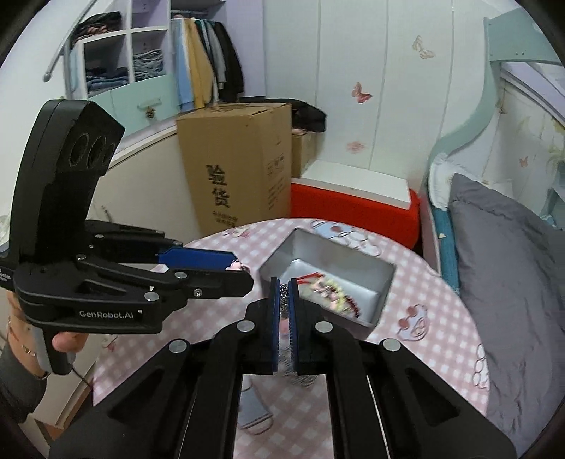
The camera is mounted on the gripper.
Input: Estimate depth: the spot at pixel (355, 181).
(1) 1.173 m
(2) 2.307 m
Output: 1
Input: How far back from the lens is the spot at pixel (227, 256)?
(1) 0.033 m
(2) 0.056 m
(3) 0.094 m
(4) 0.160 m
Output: 4
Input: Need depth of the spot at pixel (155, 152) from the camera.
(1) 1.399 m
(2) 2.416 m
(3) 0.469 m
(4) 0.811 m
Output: 4
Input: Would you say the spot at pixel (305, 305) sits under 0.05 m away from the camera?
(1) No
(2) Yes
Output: 1
